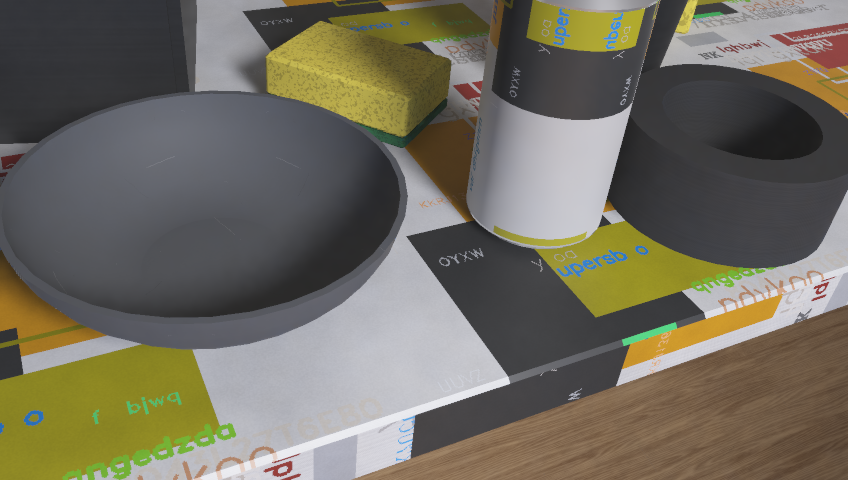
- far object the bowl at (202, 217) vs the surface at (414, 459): the surface at (414, 459)
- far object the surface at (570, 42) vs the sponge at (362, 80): the sponge at (362, 80)
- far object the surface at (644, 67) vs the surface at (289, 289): the surface at (644, 67)
